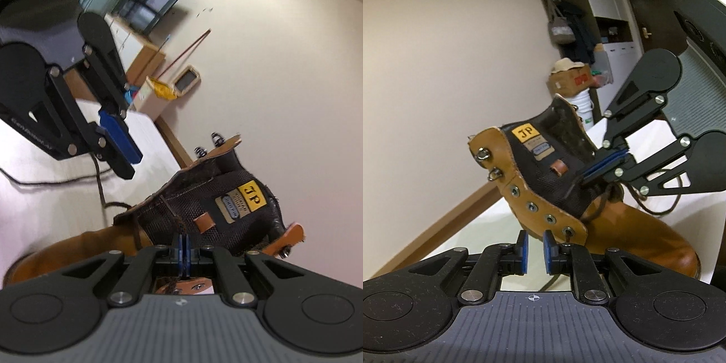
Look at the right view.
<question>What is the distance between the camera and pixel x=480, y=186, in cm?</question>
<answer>~185.4cm</answer>
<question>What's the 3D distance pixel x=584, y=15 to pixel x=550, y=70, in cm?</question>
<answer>~87.8cm</answer>
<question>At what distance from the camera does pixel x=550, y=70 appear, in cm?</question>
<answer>~205.6cm</answer>
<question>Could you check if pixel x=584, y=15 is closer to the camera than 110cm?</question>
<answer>Nope</answer>
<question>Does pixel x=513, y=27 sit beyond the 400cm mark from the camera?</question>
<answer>Nope</answer>
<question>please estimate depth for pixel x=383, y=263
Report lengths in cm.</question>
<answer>~126.5cm</answer>
